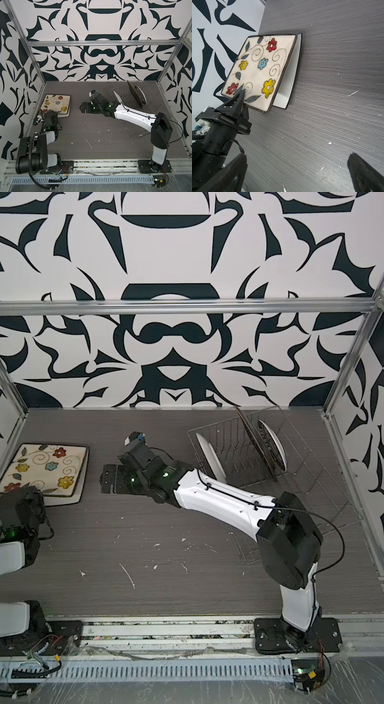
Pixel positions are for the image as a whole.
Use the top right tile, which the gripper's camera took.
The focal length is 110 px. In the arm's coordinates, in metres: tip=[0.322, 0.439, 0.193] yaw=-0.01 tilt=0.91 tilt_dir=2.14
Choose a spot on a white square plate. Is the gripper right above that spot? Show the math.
White square plate: pixel (290, 79)
Spot straight below the gripper: (343, 139)
Offset right in the picture ≈ -0.129 m
Offset up in the picture ≈ 0.153 m
Picture right, in the arm's axes = (cos(yaw), sin(yaw)) = (cos(-0.01), sin(-0.01)) = (1.000, -0.010)
Picture up, in the arm's axes = (-sin(yaw), cos(yaw)) = (0.010, 1.000)
Move = offset right × picture right + offset up × picture up = -0.129 × (1.000, -0.010) + 0.153 × (0.010, 1.000) = (-0.127, 0.154) m
Target = tip + move = (0.322, 0.439) + (-0.127, 0.154) = (0.195, 0.593) m
Length of the move = √((-0.127)² + 0.154²) = 0.200 m
Lined up (within 0.02 m)? 0.200 ≥ 0.02, so no
